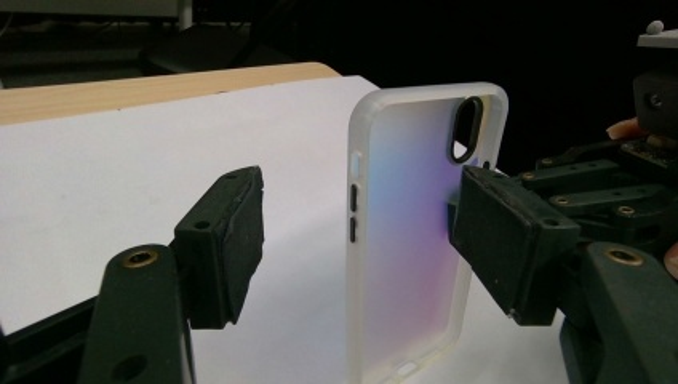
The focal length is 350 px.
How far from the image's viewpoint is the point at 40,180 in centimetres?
27.7

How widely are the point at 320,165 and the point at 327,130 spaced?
7.7 centimetres

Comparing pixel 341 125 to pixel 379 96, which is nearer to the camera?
pixel 379 96

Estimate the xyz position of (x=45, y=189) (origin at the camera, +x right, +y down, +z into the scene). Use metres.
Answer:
(-0.232, -0.002, 0.272)

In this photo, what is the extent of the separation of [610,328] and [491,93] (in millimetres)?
104

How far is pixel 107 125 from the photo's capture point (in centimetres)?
34.5

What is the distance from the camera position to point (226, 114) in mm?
415

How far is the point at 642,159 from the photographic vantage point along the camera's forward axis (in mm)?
164

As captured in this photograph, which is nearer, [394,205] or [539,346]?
[394,205]

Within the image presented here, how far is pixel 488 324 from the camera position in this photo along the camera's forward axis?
0.296 metres

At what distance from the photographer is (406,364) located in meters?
0.193

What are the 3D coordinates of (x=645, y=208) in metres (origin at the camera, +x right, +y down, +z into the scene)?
(0.123, 0.007, 0.138)

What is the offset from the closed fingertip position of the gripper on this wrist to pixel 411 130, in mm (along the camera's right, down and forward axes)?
(18, -26, 22)

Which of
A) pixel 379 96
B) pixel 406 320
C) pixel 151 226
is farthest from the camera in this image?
pixel 151 226

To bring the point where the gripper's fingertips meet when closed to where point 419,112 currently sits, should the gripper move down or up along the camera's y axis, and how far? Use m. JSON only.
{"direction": "up", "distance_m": 0.032}

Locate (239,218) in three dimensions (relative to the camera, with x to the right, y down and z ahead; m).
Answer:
(-0.024, 0.006, 0.083)

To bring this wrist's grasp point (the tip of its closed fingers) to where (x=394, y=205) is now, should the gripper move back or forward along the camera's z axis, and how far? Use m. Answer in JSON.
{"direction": "forward", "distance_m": 0.034}

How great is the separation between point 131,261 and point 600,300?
0.089 meters

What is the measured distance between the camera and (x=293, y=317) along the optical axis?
252 mm

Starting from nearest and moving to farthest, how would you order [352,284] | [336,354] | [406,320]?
[352,284] < [406,320] < [336,354]

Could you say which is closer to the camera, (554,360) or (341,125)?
(554,360)

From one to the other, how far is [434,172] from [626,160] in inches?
4.15

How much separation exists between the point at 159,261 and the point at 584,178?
0.193m

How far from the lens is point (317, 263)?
293mm

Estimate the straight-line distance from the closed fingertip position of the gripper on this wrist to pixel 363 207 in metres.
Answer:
0.012

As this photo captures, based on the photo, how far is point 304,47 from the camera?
3.984 feet

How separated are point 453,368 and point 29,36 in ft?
6.959
